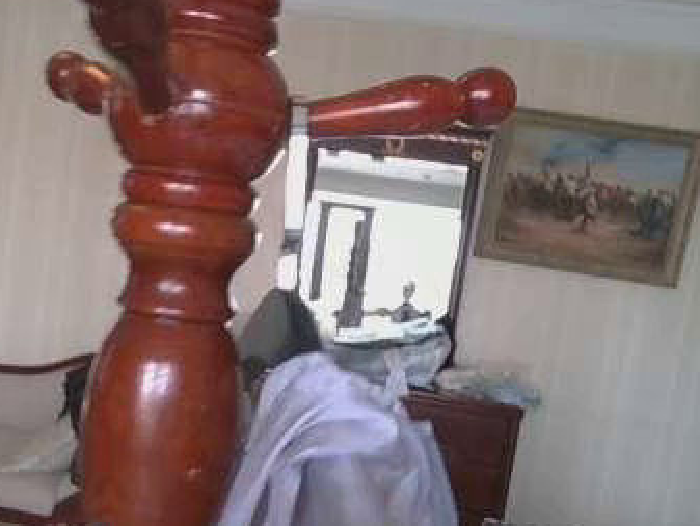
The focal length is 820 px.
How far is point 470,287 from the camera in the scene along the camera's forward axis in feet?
11.485

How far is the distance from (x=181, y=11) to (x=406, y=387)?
2.692m

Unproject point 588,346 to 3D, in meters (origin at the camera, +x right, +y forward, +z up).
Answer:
(0.979, 3.498, -0.352)

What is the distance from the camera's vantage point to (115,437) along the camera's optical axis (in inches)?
14.69

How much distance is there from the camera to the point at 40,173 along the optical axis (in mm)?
3512

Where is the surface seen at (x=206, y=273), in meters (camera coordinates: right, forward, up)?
(-0.068, 0.384, -0.005)

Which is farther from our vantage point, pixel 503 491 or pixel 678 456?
pixel 678 456

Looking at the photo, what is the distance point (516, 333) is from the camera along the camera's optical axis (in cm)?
349.9

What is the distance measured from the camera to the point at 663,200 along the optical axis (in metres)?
3.489

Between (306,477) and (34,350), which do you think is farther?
(34,350)

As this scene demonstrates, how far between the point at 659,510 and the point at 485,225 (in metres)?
1.401

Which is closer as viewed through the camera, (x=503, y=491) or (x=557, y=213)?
(x=503, y=491)

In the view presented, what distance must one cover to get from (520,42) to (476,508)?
6.125ft

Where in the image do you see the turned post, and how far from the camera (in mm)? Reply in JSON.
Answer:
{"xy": [190, 256], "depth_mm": 375}

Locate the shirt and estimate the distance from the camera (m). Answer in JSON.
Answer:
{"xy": [329, 495], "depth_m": 0.304}

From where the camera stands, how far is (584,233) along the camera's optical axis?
137.37 inches

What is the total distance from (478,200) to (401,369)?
34.06 inches

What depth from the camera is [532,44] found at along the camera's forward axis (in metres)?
3.510

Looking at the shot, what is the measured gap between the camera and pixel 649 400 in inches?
137.65
